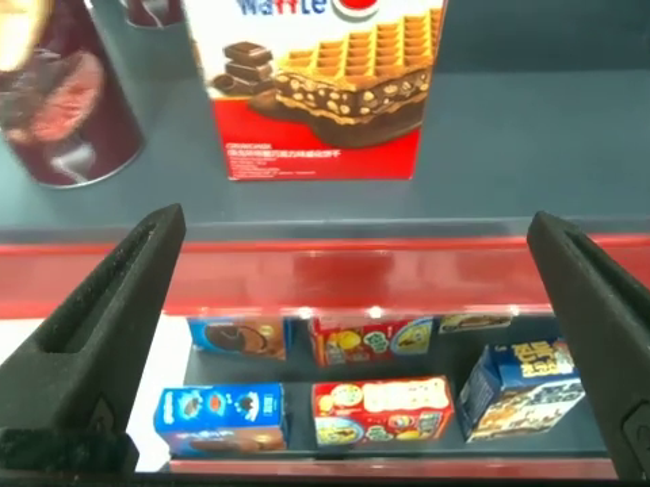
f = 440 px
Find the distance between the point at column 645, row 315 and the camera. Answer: 89 millimetres
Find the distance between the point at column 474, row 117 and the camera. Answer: 260 millimetres
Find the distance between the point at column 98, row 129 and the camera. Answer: 224 millimetres
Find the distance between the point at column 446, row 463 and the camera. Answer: 499 millimetres
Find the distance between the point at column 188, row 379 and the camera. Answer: 550 millimetres
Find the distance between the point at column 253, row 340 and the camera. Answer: 546 millimetres
